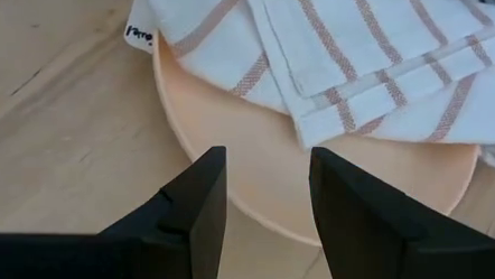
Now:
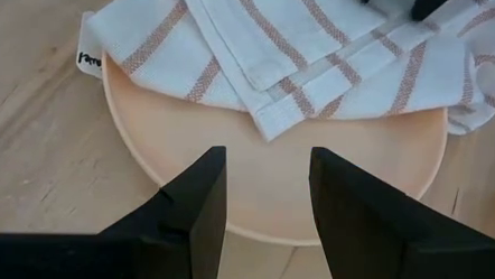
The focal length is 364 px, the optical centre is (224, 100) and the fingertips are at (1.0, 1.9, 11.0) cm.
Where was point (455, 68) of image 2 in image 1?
out of view
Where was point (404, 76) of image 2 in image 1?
[448, 106]
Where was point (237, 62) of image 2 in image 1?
[287, 62]
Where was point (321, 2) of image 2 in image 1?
[379, 15]
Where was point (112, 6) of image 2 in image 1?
out of view
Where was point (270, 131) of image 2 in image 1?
[308, 139]
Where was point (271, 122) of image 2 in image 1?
[311, 131]
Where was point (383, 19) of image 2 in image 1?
[437, 44]
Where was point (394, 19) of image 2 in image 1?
[448, 46]
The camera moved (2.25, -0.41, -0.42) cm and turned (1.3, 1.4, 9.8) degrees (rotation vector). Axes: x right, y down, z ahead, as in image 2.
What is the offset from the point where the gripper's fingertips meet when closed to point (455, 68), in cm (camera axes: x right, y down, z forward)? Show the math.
In image 1: out of view, so can't triangulate
Estimated depth ≈ 21.8 cm
Right of the camera ≈ 14.0 cm
Down from the camera ≈ -1.9 cm
Offset = (right, down, depth) - fingertips = (14.0, -1.9, 21.8) - (1.0, 1.9, 11.0) = (13.0, -3.8, 10.8) cm
Is that point where the fingertips would close? no
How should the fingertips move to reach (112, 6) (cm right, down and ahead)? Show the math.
In image 1: out of view, so can't triangulate
Estimated depth ≈ 19.3 cm
Right of the camera = (x - centre x) * depth / focal length = (112 - 224) * 19.3 / 364 = -5.9 cm
Down from the camera = (y - centre y) * depth / focal length = (6 - 100) * 19.3 / 364 = -5.0 cm
Offset = (right, down, depth) - fingertips = (-5.9, -5.0, 19.3) - (1.0, 1.9, 11.0) = (-6.9, -6.9, 8.3) cm
Is that point where the fingertips would close? no
